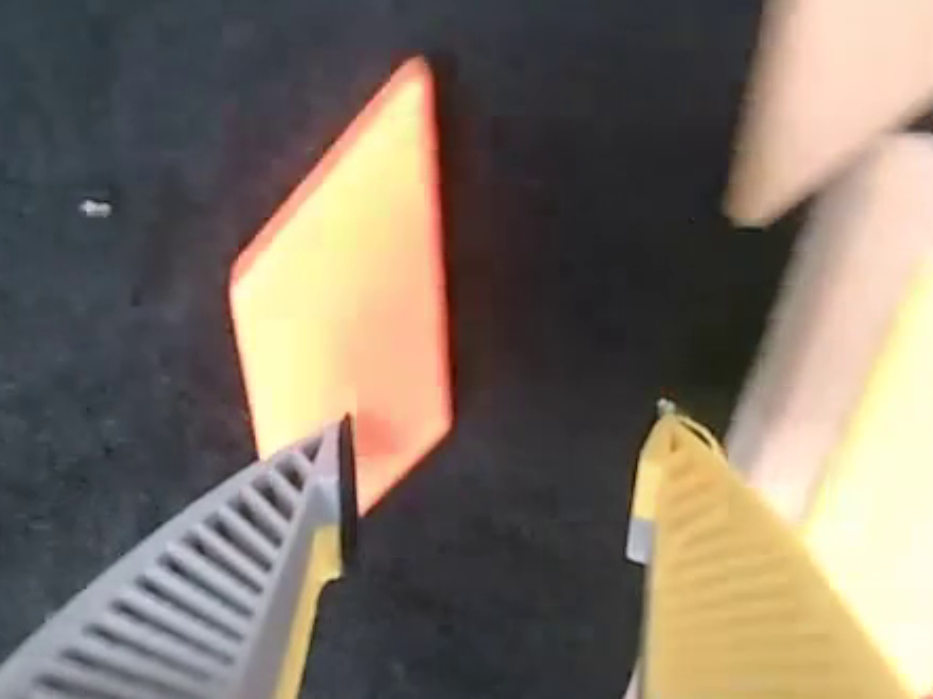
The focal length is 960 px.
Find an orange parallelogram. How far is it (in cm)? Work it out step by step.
Location: (349, 309)
Opposite edges: (228, 294), (445, 281)
Size in the image = sqrt((445 - 228)^2 + (294 - 281)^2) = 217 px
True size: about 2.7 cm
Depth = focal length * true size / size in the image = 960 * 2.7 / 217 = 11.9 cm
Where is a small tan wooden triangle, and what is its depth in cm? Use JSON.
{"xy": [855, 13], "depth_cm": 10.6}
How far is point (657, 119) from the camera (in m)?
0.107
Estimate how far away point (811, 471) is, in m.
0.130
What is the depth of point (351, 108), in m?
0.108
